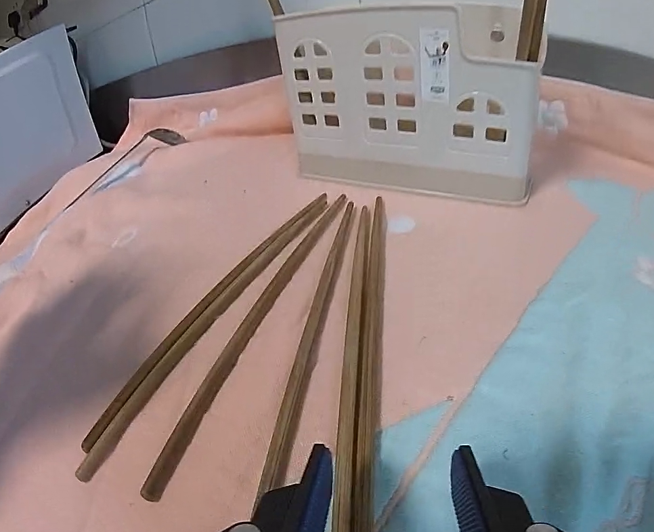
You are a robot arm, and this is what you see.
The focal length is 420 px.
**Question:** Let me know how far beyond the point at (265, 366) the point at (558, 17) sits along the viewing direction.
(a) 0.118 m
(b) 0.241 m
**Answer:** a

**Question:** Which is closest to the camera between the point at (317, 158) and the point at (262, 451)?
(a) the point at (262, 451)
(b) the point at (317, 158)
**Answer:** a

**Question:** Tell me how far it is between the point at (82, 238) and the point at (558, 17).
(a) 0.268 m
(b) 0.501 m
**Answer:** b

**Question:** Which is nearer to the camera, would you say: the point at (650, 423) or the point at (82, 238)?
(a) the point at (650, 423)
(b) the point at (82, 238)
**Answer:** a

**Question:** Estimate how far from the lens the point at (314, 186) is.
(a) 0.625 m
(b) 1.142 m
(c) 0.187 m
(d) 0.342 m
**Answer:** d

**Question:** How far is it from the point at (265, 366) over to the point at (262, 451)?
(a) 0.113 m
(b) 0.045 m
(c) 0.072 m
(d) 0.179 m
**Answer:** b

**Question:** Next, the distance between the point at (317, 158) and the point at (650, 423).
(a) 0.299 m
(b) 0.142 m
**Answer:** a

